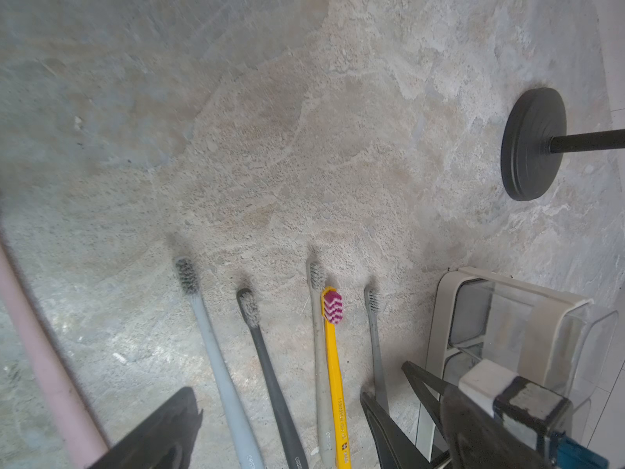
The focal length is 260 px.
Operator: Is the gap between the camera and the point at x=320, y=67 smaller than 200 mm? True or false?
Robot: true
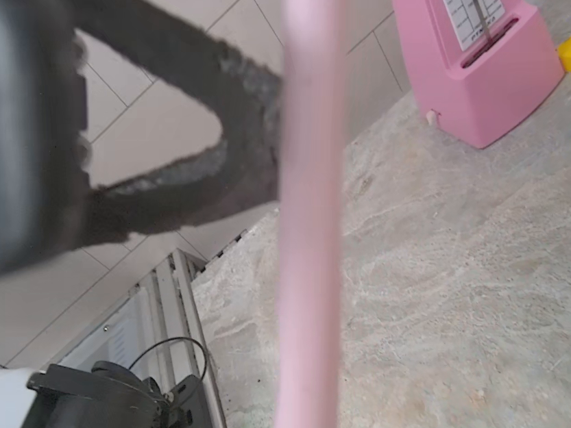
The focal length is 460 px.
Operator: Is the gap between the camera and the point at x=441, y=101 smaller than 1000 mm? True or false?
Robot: true
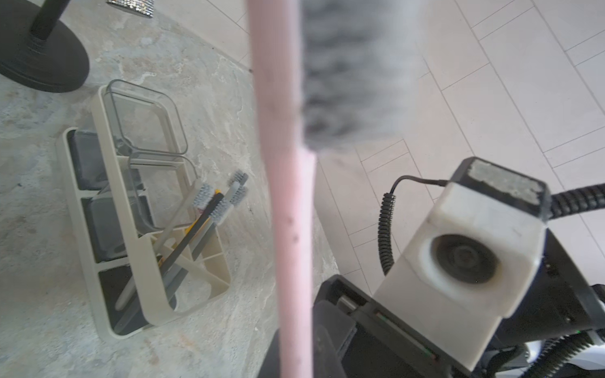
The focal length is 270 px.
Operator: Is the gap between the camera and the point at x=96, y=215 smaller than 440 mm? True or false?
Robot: true
